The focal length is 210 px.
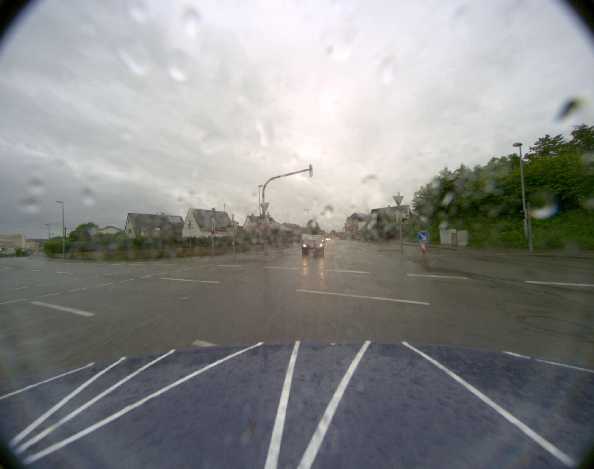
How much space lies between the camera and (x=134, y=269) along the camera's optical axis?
13.1m

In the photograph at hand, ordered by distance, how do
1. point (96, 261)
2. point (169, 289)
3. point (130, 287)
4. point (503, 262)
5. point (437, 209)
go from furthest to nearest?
point (437, 209) > point (96, 261) > point (503, 262) > point (130, 287) > point (169, 289)

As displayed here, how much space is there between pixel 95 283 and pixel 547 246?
88.2 feet

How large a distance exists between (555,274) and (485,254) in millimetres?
6737

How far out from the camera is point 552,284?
6242 millimetres

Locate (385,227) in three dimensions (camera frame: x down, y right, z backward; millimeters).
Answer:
(-1808, 17039, -40526)

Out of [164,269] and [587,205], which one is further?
[587,205]

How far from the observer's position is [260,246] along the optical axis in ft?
86.1

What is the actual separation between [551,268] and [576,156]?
1585 cm

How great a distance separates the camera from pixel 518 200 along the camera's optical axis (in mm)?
17713

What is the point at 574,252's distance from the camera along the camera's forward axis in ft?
41.1

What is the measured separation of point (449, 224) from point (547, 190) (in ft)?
29.4

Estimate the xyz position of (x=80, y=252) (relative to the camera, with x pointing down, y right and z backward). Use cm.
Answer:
(194, -2784, -2670)

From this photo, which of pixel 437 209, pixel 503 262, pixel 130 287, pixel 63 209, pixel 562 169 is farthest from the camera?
pixel 63 209

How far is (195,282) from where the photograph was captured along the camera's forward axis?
25.6ft

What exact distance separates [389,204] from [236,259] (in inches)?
2157

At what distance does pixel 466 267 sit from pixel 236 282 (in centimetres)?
987

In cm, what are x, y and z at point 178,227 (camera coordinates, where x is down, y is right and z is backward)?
(-249, -3399, -5907)

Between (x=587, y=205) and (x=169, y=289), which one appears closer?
(x=169, y=289)

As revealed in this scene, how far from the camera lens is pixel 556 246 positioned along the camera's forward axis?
1434 cm

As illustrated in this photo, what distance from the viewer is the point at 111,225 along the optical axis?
59.5 meters

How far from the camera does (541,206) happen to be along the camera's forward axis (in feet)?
56.8
